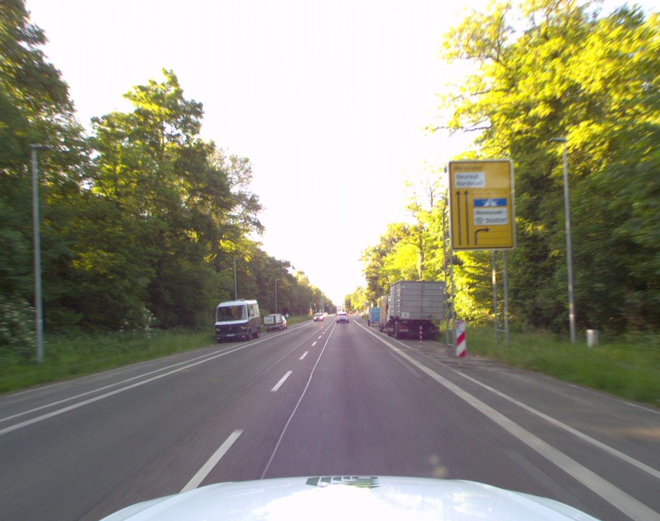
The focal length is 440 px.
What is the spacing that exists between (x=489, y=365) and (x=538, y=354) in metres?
1.33

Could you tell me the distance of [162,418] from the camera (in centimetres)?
652

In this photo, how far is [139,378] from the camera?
1159cm

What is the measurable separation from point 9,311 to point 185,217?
47.5ft

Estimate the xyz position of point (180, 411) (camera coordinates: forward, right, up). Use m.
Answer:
(6.93, -2.42, -2.43)

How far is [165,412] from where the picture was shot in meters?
6.90

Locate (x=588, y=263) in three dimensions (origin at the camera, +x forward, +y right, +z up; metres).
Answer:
(18.33, 10.80, -0.16)

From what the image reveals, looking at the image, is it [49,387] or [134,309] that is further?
[134,309]

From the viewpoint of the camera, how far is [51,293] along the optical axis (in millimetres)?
21317

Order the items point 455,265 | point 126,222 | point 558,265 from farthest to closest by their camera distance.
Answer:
point 455,265
point 126,222
point 558,265

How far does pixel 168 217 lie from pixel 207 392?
24.4 m

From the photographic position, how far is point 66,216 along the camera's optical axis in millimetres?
23742

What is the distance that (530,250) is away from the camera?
23.4 m

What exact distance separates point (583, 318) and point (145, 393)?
63.2 feet

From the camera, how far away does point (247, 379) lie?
10.1 m

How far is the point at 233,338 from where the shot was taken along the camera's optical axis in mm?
27763

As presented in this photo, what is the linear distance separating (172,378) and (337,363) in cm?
462

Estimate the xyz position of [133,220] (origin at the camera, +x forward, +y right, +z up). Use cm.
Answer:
(2725, -1190, 229)

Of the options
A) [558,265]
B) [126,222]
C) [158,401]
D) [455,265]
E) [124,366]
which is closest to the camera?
[158,401]

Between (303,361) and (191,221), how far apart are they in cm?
2092

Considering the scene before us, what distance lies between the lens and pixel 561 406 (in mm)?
6687

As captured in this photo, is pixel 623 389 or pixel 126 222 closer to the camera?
pixel 623 389

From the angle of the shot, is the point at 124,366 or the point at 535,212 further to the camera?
the point at 535,212
